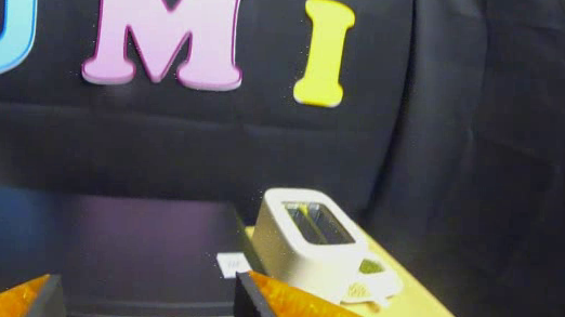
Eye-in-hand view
> depth of the spot at pixel (373, 42) relative to the spot at pixel (360, 277), how much more
Roughly 43.3 centimetres.
> Where along the depth axis is the spot at pixel (264, 169), counting from the camera?
Maybe 95.5 centimetres.
> Please report the distance between the lens and the spot at pixel (55, 10).
Approximately 57.4 centimetres.
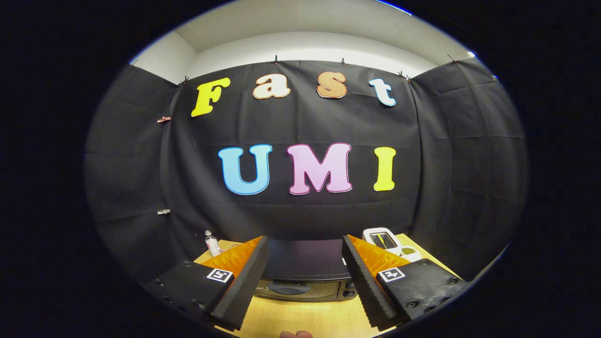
> Where along the depth axis is the spot at pixel (233, 137), counting from the camera?
Maybe 80.2 centimetres.
> Please report the distance between the lens and the spot at pixel (264, 120).
Approximately 81.5 centimetres.
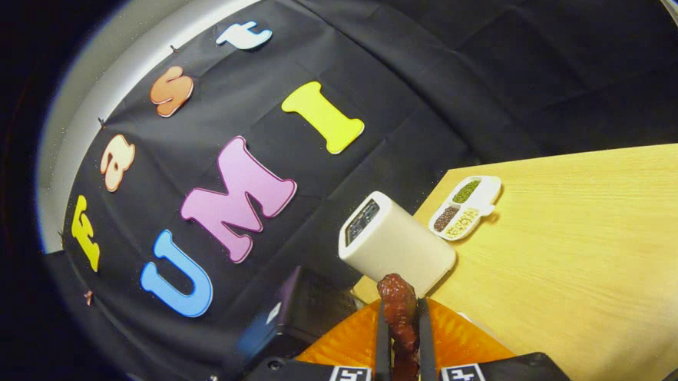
> Where along the depth axis is the dark box-like appliance at (286, 315), counting from the camera?
Maybe 24.1 centimetres.
> Please report the distance between the lens and the spot at pixel (332, 308).
Approximately 32.1 centimetres.
